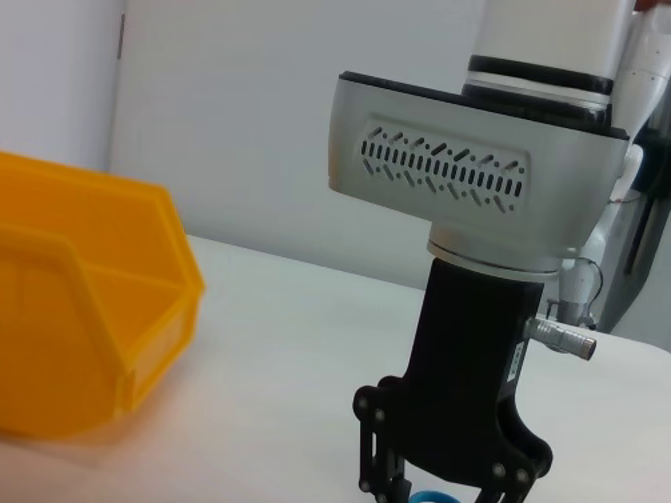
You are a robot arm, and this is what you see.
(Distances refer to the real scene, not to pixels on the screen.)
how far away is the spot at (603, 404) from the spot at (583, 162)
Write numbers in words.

thirty-nine centimetres

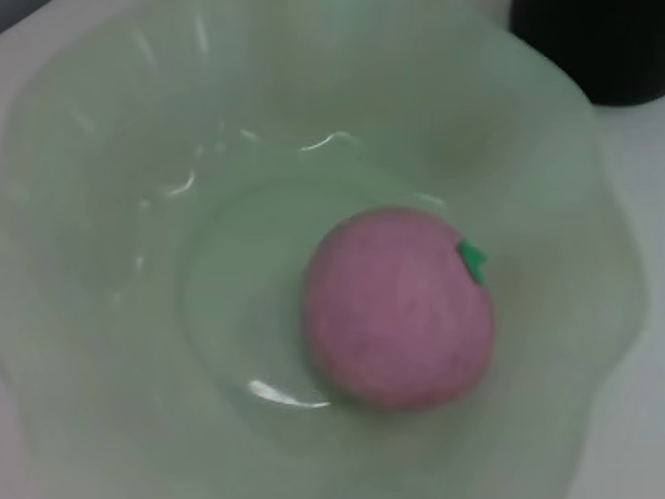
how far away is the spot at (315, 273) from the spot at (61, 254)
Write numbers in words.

nine centimetres

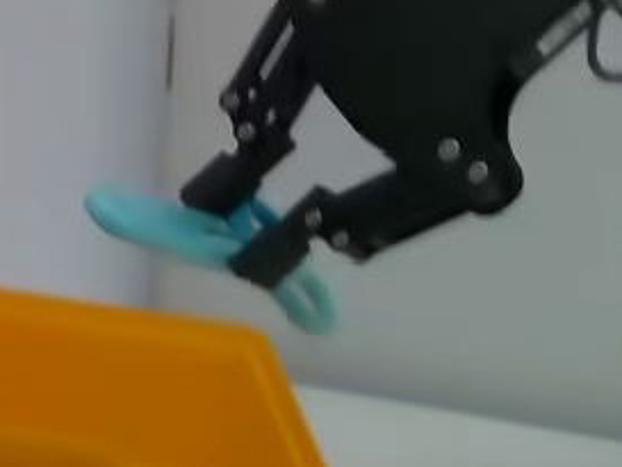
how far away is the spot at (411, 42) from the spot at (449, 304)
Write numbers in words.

forty-three centimetres

